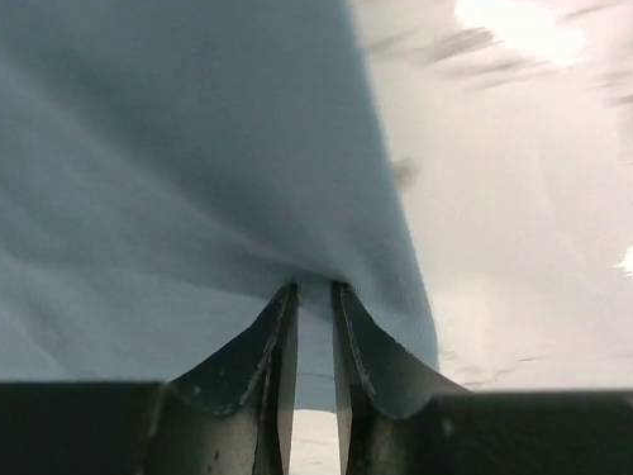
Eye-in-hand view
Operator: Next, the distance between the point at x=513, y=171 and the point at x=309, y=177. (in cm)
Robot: 5 centimeters
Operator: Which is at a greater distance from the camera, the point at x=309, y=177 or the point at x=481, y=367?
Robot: The point at x=481, y=367
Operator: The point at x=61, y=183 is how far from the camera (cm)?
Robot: 13 centimeters
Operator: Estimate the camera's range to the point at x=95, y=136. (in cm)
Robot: 12 centimeters
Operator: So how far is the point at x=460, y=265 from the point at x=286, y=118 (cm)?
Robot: 6 centimeters
